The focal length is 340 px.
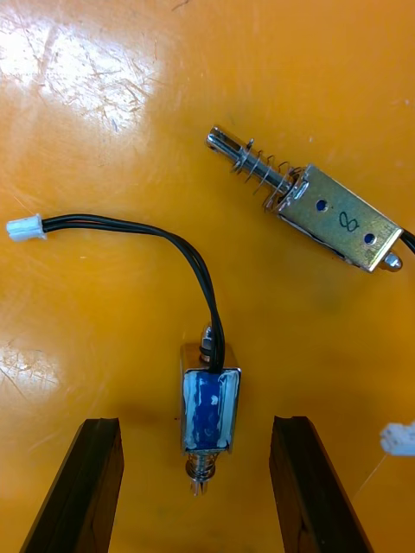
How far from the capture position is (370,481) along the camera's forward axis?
0.13m

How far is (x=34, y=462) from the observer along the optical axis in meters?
0.12

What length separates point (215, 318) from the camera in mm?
92

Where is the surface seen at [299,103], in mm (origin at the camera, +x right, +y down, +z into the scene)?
(26, -43, 87)

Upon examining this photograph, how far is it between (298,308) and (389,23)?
78 millimetres

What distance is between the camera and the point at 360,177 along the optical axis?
0.09m

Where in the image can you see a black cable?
(164, 235)

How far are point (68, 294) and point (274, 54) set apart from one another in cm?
8.4

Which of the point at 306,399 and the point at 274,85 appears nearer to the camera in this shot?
the point at 274,85

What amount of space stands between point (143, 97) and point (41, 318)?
0.07m

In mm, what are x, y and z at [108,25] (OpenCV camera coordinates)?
(-22, -58, 80)

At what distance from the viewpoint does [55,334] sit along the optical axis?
3.99 inches

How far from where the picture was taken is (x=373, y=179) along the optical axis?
0.09 metres

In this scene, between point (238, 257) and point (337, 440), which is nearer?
point (238, 257)

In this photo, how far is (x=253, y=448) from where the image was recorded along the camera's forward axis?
4.71 inches

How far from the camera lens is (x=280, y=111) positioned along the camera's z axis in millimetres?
88

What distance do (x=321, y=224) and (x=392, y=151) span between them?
34 mm

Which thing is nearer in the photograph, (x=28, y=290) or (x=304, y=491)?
(x=304, y=491)
